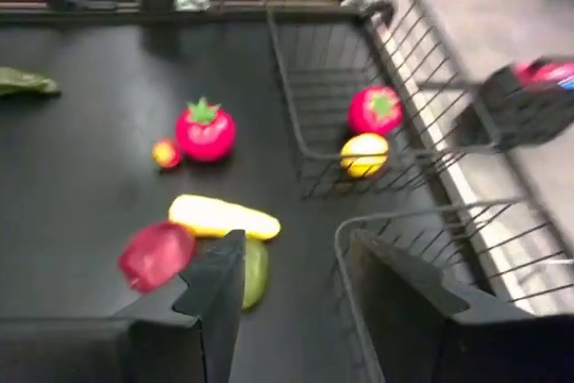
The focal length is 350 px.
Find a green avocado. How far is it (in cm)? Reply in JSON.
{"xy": [255, 248], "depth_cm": 35.4}
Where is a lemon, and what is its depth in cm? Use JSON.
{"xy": [368, 145], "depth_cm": 43.6}
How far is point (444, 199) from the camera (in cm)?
46.5
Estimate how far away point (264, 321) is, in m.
0.36
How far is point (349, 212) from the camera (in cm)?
44.1
